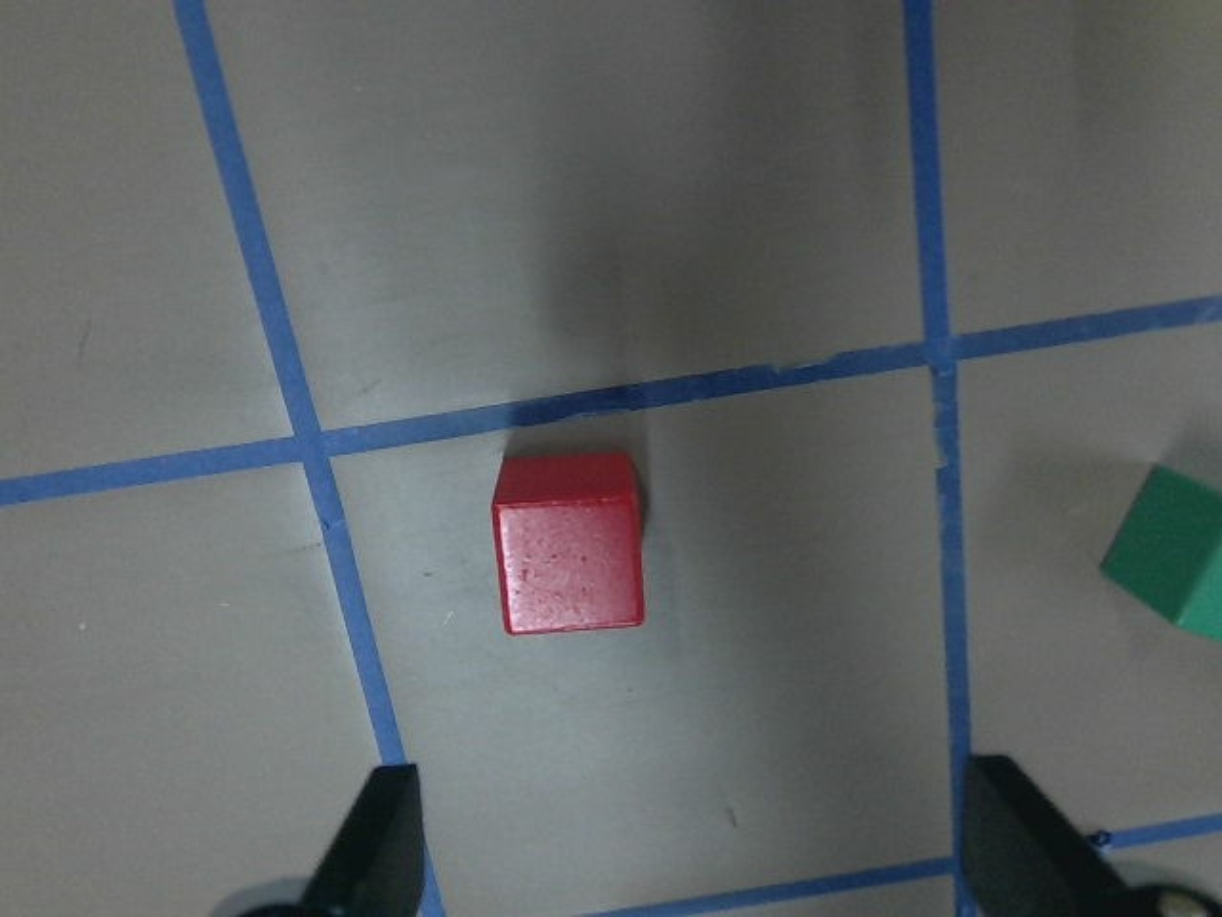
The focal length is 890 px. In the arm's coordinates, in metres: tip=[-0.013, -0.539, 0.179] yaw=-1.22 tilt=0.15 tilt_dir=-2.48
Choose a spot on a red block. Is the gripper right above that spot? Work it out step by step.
Red block: pixel (566, 511)
Spot straight below the gripper: (636, 532)
Gap right in the picture ≈ -0.023 m
Gap up in the picture ≈ 0.009 m
Picture right, in the arm's axes = (cos(yaw), sin(yaw)) = (cos(-1.22), sin(-1.22)) = (0.344, -0.939)
Picture up, in the arm's axes = (-sin(yaw), cos(yaw)) = (0.939, 0.344)
Move = gap right × picture right + gap up × picture up = -0.023 × (0.344, -0.939) + 0.009 × (0.939, 0.344) = (0.001, 0.025) m
Goal = tip + move = (-0.013, -0.539) + (0.001, 0.025) = (-0.012, -0.514) m
Distance to move = √(0.001² + 0.025²) = 0.025 m
Lined up (within 0.02 m)? 0.025 ≥ 0.02, so no
